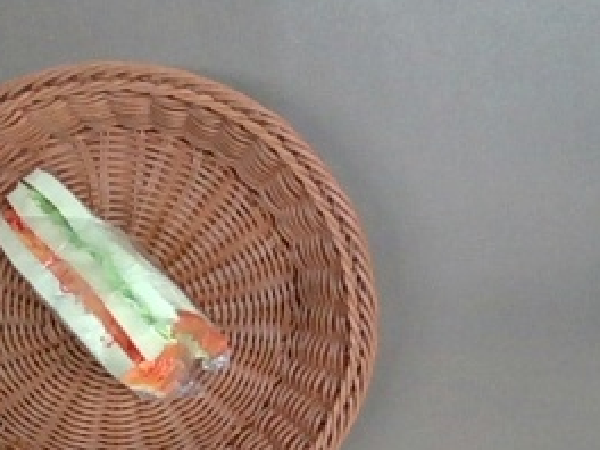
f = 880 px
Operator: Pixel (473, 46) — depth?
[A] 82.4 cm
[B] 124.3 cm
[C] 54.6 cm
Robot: C
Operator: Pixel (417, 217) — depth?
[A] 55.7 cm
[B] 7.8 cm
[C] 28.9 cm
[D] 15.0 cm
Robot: A
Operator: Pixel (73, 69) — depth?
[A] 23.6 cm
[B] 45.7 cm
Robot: B
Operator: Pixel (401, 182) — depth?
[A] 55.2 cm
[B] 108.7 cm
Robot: A
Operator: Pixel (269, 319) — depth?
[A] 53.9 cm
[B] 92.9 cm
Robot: A
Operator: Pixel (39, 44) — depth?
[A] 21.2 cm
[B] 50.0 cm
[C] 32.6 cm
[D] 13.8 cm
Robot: B
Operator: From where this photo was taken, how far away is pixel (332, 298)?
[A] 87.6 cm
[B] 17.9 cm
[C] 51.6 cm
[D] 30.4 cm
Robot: C
